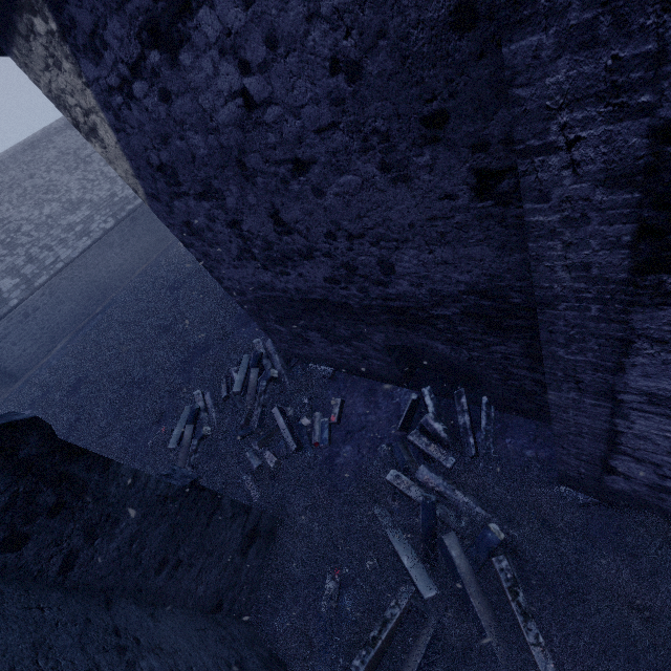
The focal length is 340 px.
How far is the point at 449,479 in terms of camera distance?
178 inches

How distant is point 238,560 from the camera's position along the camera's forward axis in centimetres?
459

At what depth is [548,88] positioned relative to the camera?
4.22 ft

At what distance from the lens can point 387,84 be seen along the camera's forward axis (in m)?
2.24

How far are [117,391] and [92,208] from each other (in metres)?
16.2

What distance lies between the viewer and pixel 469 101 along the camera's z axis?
208 centimetres

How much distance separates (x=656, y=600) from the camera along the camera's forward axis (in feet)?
10.3

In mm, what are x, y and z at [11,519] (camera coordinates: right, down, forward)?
(-2633, 1493, 2723)

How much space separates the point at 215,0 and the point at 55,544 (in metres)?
4.53

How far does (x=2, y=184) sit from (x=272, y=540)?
93.6 ft

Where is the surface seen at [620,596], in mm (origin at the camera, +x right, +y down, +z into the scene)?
(2804, 2566, 3305)

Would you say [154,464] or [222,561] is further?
[154,464]

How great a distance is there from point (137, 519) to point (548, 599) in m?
4.43

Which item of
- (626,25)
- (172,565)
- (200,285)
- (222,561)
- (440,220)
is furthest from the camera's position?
(200,285)

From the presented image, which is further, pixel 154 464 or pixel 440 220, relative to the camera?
pixel 154 464

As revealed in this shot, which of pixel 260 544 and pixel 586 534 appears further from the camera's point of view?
pixel 260 544

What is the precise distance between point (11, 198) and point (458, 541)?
29.4 metres

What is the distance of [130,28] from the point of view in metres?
2.97

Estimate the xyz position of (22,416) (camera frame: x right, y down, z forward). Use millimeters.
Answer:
(-2744, 712, 2941)

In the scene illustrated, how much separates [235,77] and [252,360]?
20.2 ft

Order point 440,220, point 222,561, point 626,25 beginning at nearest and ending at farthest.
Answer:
point 626,25, point 440,220, point 222,561

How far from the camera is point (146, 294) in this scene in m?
16.9

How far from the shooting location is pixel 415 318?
4.27 metres
